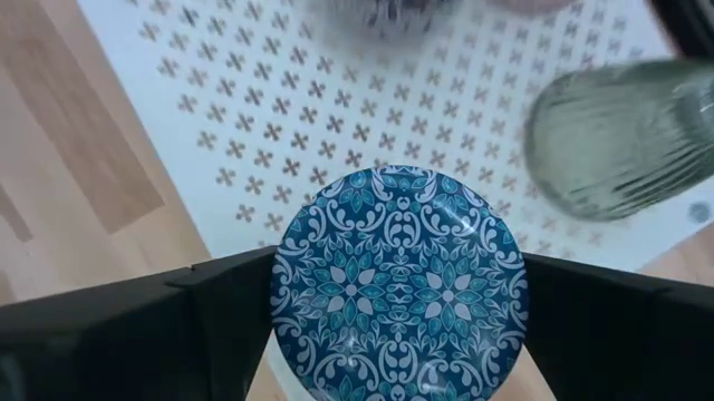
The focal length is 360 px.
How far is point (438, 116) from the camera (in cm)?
15.6
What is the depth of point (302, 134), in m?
0.147
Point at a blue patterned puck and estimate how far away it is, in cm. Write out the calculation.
Position in the image: (397, 262)
Edges: (271, 282), (527, 282)
Size in the image = 527 - 271 = 256 px
Real size ≈ 6.4 cm
Distance from the camera = focal length × real size / size in the image = 360 × 6.4 / 256 = 9.0 cm
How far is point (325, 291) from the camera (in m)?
0.090
